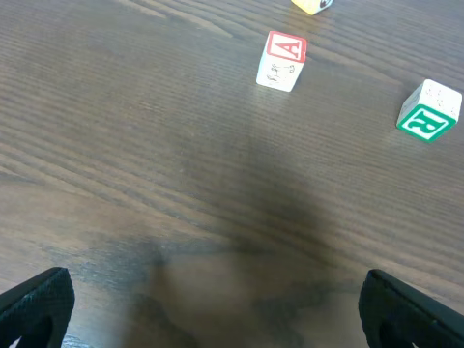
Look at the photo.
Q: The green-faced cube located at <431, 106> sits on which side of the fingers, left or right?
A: right
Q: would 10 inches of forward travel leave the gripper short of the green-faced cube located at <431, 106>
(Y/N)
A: N
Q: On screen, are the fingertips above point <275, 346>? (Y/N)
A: Y
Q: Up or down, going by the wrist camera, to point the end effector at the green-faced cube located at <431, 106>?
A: up
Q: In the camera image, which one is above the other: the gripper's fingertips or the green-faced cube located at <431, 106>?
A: the green-faced cube located at <431, 106>
